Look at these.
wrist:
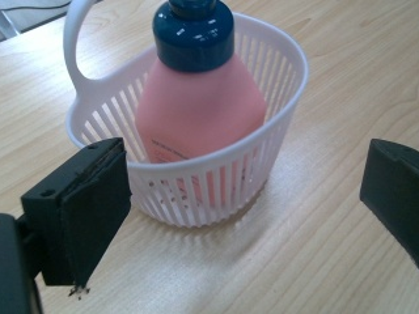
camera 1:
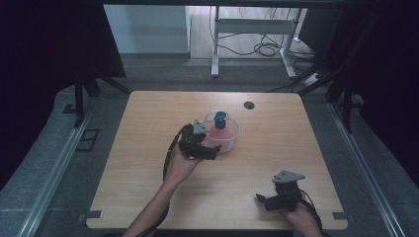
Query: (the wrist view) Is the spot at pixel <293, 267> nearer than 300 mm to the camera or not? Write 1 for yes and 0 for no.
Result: 1
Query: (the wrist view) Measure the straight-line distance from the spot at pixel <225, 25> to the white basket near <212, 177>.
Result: 73 mm or so.
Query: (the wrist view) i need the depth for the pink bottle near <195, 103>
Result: Close to 143 mm.
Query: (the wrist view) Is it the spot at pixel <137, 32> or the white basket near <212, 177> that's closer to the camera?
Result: The white basket near <212, 177> is closest.
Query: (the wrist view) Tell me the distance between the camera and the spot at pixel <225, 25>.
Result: Close to 126 mm.
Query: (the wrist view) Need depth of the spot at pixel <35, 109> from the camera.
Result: The spot at pixel <35, 109> sits about 285 mm away.
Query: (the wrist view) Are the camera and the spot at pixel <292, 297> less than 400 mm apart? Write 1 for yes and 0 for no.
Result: 1
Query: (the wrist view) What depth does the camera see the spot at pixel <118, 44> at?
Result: Depth: 337 mm.
